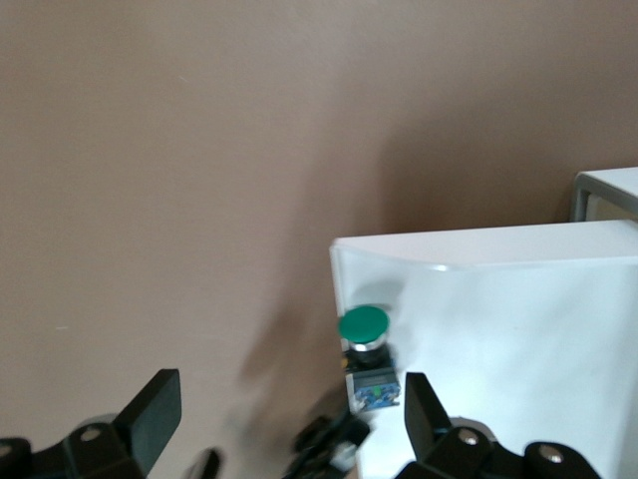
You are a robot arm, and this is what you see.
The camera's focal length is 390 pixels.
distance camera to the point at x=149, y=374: 45.2 centimetres.
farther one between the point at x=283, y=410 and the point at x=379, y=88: The point at x=283, y=410.
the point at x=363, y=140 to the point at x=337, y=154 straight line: 2.5 centimetres.
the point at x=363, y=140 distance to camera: 32.2 centimetres.
